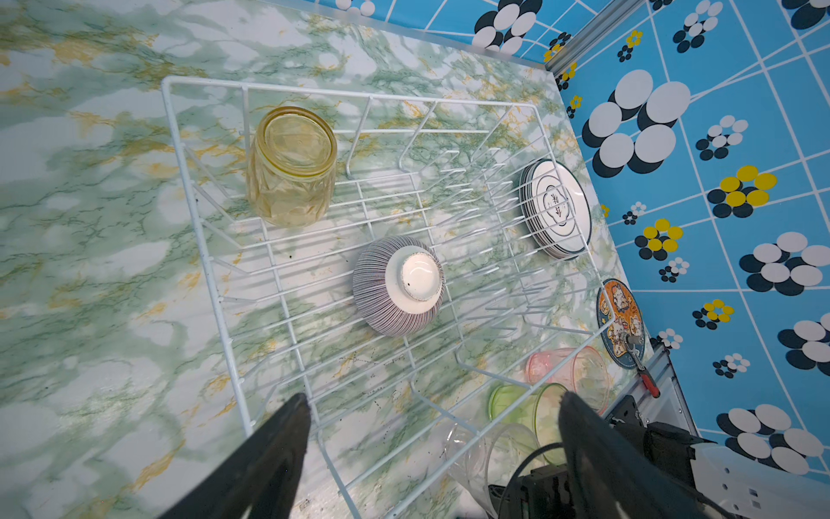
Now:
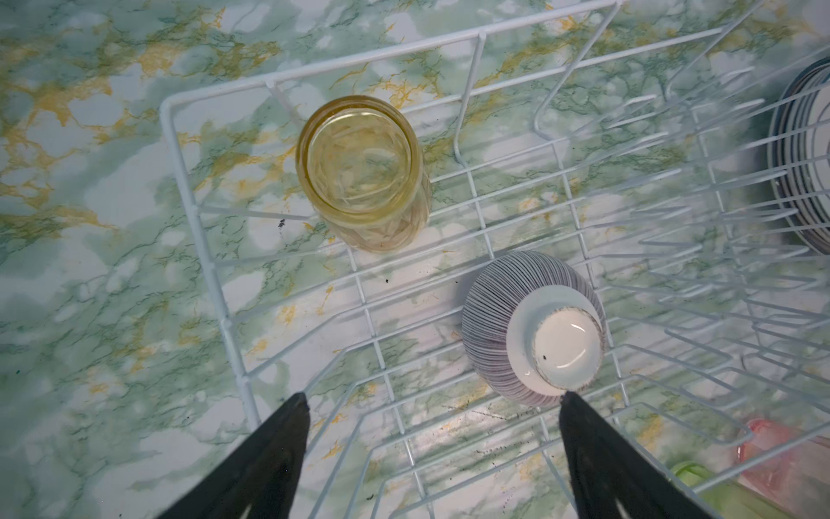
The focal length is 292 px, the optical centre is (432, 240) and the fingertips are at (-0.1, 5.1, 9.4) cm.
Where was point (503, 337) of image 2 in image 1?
[383, 276]
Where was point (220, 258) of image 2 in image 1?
[121, 226]
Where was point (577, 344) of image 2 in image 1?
[427, 273]
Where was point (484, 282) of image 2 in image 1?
[370, 249]
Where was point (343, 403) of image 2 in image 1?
[243, 360]
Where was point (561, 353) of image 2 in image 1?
[418, 280]
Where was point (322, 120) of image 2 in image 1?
[275, 116]
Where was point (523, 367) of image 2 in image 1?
[396, 293]
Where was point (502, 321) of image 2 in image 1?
[382, 266]
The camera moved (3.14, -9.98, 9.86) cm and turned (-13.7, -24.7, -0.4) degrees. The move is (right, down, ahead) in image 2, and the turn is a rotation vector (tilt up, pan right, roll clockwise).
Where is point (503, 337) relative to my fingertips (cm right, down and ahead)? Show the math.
In image 1: (383, 276)
Lens distortion: small
Corrected for the turn = (383, 276) rotated by (13.7, 24.7, 0.4) degrees = (512, 205)
Parallax in y = 205 - 337 = -132 px
Pixels from centre = 205 - 240 = -35 px
Depth = (focal length · move down - pixels from centre · move ahead) / parallax = (292 · (-9.98) - (-35) · 9.86) / (-132) = (-2914.16 - (-345.1)) / (-132) = -2569.06 / (-132) = 19.5 cm
Right of the camera ≈ 4.7 cm
Down from the camera ≈ 6.1 cm
Offset = (right, down, depth) - fingertips = (4.7, 6.1, 19.5) - (-0.1, 5.1, 9.4) = (4.8, 1.0, 10.1) cm
Would closing now pinch that exact spot? no
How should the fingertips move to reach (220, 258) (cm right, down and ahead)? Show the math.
In image 1: (121, 226)
Lens distortion: small
Corrected for the turn = (121, 226) rotated by (13.7, 24.7, 0.4) degrees = (308, 165)
Parallax in y = 165 - 258 = -93 px
Pixels from centre = 165 - 240 = -75 px
Depth = (focal length · move down - pixels from centre · move ahead) / parallax = (292 · (-9.98) - (-75) · 9.86) / (-93) = (-2914.16 - (-739.5)) / (-93) = -2174.66 / (-93) = 23.4 cm
Right of the camera ≈ -17.2 cm
Down from the camera ≈ 1.4 cm
Offset = (right, down, depth) - fingertips = (-17.2, 1.4, 23.4) - (-0.1, 5.1, 9.4) = (-17.1, -3.7, 14.0) cm
Would closing now pinch that exact spot? no
